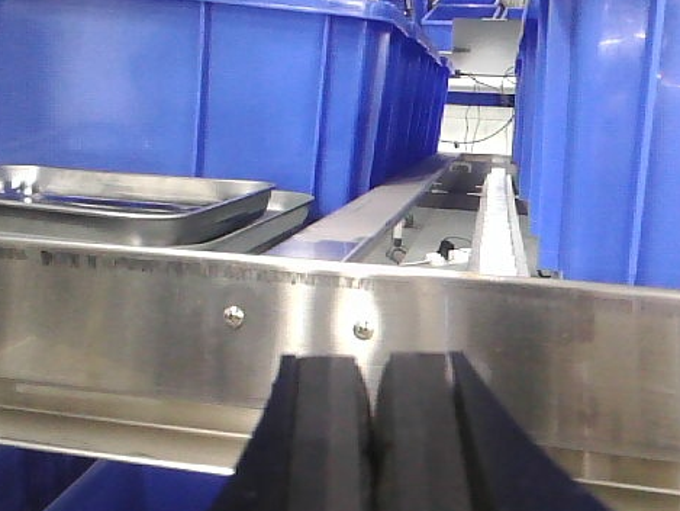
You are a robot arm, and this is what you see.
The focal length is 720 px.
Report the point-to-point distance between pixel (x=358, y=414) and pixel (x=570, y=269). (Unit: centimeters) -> approximately 23.4 cm
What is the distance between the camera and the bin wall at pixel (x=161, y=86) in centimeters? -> approximately 57.2 cm
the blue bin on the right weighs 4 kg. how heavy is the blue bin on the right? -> it's 4 kg
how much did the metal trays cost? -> can't tell that from the photo
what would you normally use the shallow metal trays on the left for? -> they're normally used for holding or carrying food or small items.
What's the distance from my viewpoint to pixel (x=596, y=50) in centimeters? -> approximately 28.4 cm
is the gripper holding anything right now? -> no, it doesn't look like there's anything held in the gripper.
